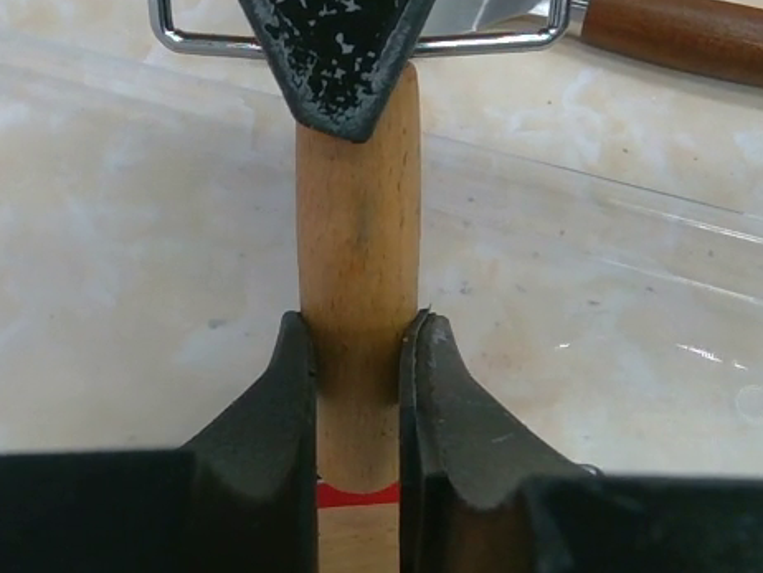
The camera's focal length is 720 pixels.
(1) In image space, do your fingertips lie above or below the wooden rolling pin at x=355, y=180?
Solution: below
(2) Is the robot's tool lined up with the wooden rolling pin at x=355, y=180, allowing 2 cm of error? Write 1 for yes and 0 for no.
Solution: 0
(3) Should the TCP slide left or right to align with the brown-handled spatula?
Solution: right
